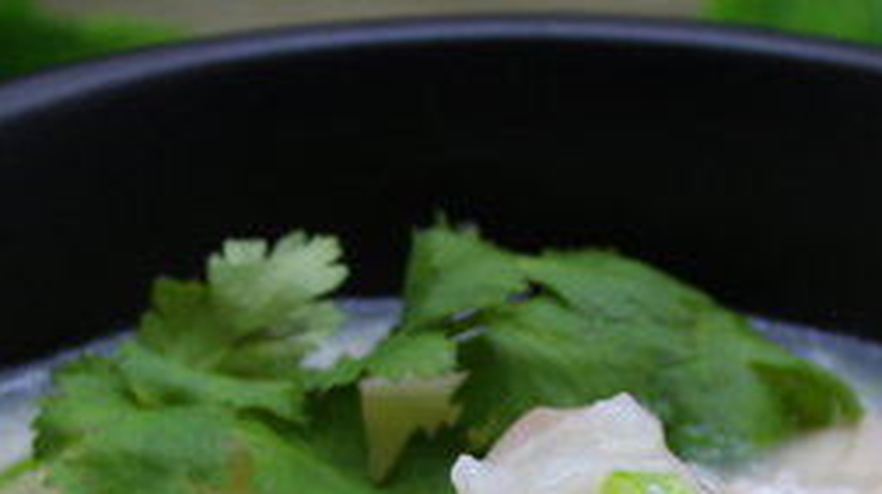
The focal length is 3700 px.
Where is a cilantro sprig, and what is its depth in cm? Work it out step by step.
Position in the image: (446, 324)
Opposite edges: (40, 422), (845, 387)
Size in the image = √((845 − 40)² + (422 − 387)²) = 806 px
True size ≈ 7.7 cm
Depth = focal length × true size / size in the image = 3700 × 7.7 / 806 = 35.3 cm
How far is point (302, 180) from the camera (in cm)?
38.1
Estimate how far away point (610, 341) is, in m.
0.36
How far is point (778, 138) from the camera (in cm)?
38.3
